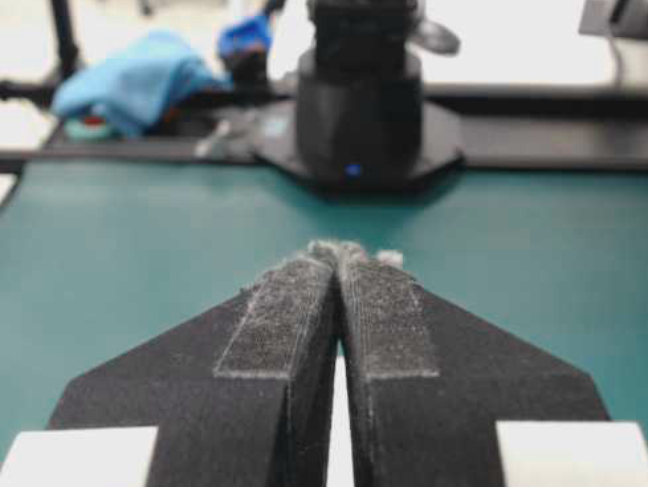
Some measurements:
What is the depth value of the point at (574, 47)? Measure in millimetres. In this image, the depth of the point at (574, 47) is roughly 1103 millimetres.
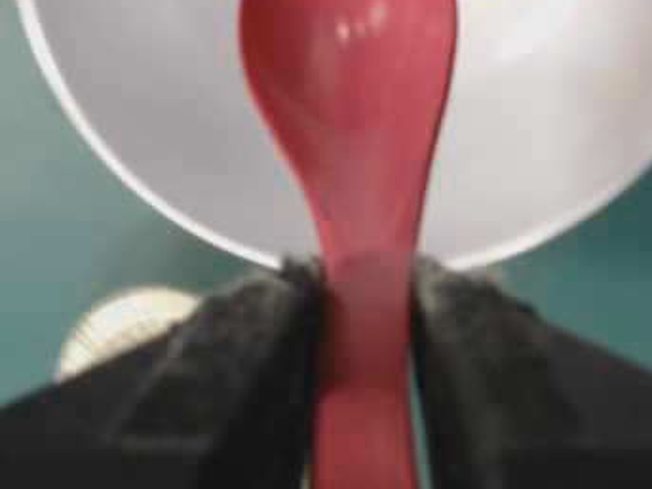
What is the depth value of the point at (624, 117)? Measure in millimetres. In this image, the depth of the point at (624, 117) is roughly 234 millimetres.
